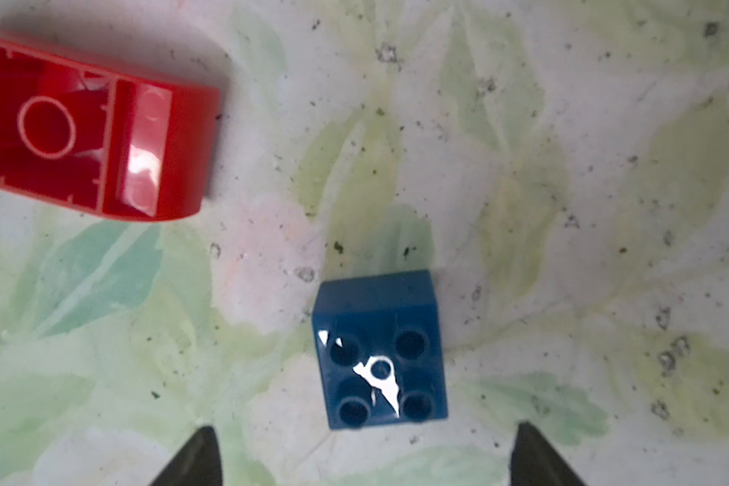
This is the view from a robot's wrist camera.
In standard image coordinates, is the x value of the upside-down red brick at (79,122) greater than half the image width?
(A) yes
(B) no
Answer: (B)
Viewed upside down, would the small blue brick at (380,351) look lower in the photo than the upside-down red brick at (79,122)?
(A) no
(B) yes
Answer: (A)
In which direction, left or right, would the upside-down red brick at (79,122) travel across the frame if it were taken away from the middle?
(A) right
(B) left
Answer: (B)
